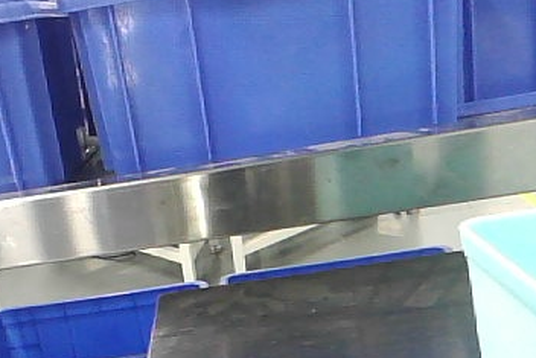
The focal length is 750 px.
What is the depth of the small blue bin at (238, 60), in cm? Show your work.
Real size ≈ 32.4 cm
Edge pixels: (86, 86), (460, 23)
Apparent size = √((460 − 86)² + (86 − 23)²) = 379 px
Depth = focal length × real size ÷ apparent size = 750 × 32.4 ÷ 379 = 64.1 cm
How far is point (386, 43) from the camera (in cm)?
64.5
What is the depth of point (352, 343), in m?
0.506
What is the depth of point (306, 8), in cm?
63.9
